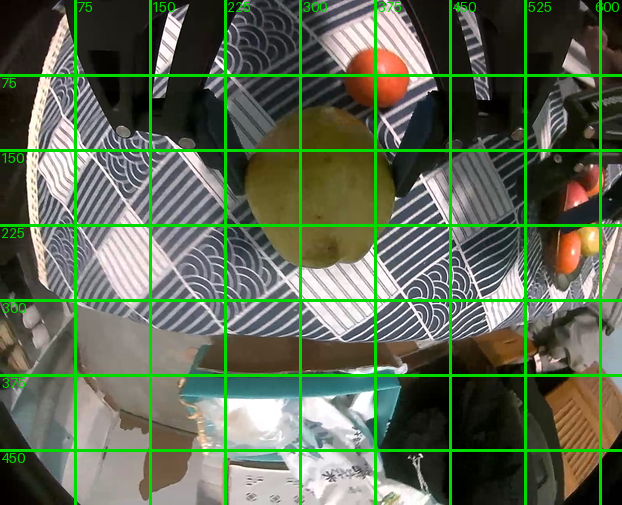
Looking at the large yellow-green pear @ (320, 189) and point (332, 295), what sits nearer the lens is the large yellow-green pear @ (320, 189).
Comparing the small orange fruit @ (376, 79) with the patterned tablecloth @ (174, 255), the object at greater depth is the patterned tablecloth.
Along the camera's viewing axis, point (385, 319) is 216 mm out.
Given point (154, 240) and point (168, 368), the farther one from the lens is point (168, 368).
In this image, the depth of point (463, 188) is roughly 186 mm.
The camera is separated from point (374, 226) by 101 mm.
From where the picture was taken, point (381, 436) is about 368 mm away.
